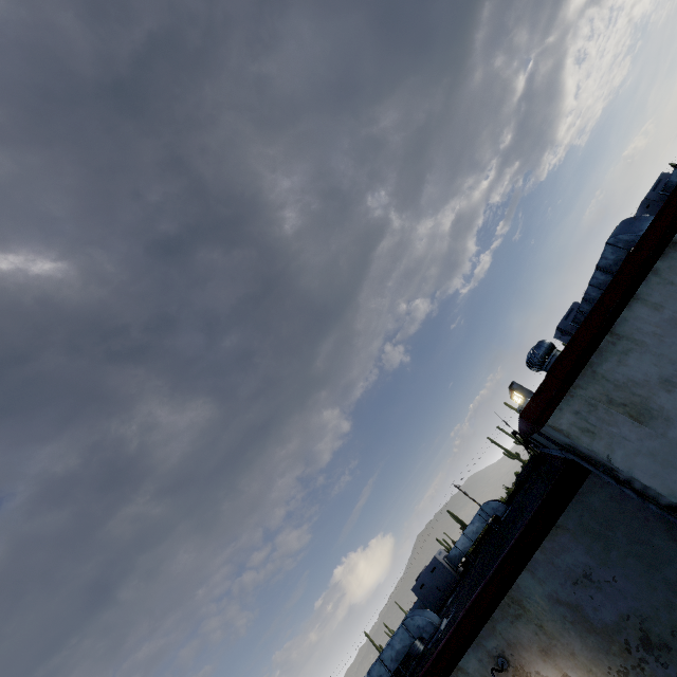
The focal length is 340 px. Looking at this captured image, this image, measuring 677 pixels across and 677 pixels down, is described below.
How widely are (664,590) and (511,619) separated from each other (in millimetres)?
1892

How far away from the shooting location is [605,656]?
425cm

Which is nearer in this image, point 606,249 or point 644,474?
point 644,474

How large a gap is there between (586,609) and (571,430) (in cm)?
274

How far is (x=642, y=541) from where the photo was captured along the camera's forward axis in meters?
4.38

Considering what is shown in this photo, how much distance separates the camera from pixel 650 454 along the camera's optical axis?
339 cm

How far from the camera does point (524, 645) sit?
15.2 feet

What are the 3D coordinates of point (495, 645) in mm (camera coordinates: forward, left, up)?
(4762, -2210, -4323)

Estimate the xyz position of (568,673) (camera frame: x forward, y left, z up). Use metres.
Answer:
(4.36, -2.96, -4.31)

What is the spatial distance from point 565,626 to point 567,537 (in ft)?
3.56

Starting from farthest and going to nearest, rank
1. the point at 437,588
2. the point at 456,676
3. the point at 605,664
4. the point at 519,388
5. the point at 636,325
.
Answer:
the point at 519,388
the point at 437,588
the point at 456,676
the point at 605,664
the point at 636,325

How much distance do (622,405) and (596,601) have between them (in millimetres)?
2869

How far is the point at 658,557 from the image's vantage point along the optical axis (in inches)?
168

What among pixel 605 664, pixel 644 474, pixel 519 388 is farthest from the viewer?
pixel 519 388

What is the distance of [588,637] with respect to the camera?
4367 millimetres

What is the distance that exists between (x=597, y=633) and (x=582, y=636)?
18 cm

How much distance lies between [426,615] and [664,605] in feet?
17.5

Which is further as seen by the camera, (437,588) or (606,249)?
(437,588)

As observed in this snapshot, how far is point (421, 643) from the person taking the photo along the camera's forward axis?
8844 mm

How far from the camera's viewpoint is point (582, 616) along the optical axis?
4445 millimetres

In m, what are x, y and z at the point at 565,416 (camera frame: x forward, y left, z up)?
(3.79, -2.54, -0.87)

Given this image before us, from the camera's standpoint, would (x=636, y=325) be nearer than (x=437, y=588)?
Yes

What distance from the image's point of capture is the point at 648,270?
148 inches
